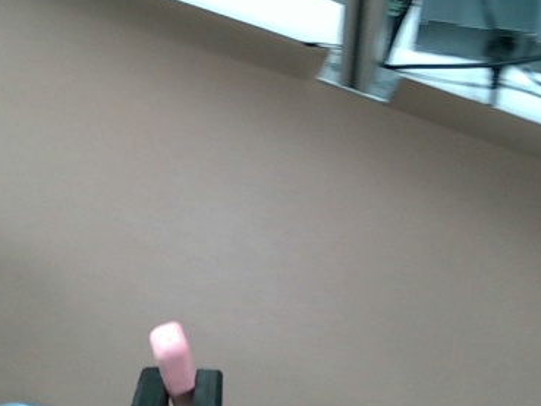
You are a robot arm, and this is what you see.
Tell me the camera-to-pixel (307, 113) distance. The distance between the lens and pixel (307, 113) is 64.4 cm.
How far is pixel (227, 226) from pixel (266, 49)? Between pixel (227, 226) and pixel (266, 49), the distance is 22.2 cm.
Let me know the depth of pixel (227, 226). In camera coordinates, pixel (227, 226) has a depth of 60.9 cm.
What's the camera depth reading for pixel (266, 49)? From the lens, pixel (266, 49) is about 67.6 cm away.
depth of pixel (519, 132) The camera sees pixel (519, 132) at a depth of 61.4 cm.
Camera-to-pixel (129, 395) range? In this image, the depth of pixel (129, 395) is roughly 56.2 cm.
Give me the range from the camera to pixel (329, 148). Relative to the camera, pixel (329, 148) sits at a depth of 62.8 cm.
